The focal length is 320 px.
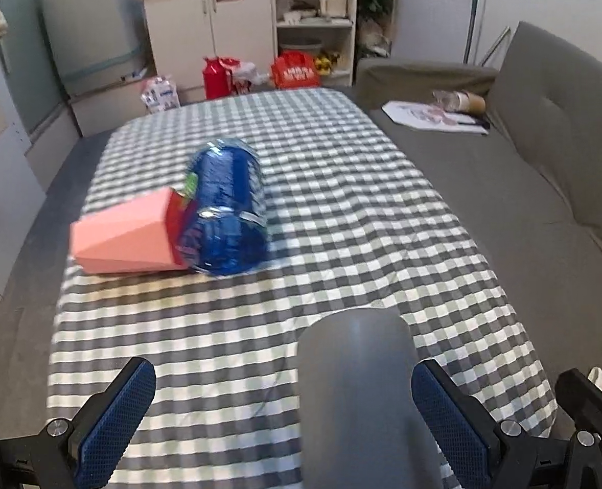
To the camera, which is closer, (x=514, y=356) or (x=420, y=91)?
(x=514, y=356)

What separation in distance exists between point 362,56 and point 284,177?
6.521 feet

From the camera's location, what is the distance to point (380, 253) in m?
0.263

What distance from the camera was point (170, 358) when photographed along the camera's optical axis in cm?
19.9

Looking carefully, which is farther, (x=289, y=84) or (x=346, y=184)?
(x=289, y=84)

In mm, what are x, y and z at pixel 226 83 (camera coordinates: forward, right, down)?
(1379, -351, -802)

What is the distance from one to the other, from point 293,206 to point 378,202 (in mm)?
85

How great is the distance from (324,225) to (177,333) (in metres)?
0.159

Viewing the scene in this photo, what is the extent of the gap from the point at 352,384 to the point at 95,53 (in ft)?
6.406

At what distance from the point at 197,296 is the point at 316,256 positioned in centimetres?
10.2

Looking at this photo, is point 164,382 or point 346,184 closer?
point 164,382

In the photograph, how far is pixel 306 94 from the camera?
0.494 metres

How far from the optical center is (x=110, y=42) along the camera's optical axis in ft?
3.992

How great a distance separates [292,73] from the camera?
1549 mm

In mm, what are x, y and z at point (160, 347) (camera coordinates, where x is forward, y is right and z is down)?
(204, -102, 74)

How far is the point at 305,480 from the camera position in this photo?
118mm

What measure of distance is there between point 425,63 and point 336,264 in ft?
3.329

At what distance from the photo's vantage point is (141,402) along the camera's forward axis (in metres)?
0.087

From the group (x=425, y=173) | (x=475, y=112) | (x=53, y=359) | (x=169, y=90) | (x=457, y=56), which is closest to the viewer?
(x=53, y=359)

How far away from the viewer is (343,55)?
1809mm

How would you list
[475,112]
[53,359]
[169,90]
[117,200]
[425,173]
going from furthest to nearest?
[169,90]
[475,112]
[425,173]
[117,200]
[53,359]

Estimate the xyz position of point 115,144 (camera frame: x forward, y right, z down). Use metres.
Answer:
(0.408, -0.282, -0.161)

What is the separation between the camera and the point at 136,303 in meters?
0.228
